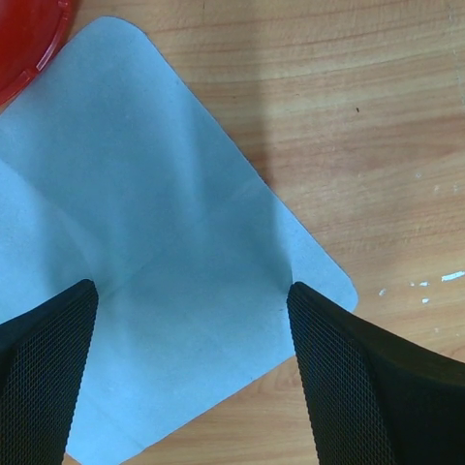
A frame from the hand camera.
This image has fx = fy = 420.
1. Please estimate how far the light blue cloth near (106, 189) lies ahead of the gripper tips along its pointing axis. Give it in cm. Digits only.
1.8
2. Left of the end effector or right of it, where's the light blue cloth near (106, 189)?
left
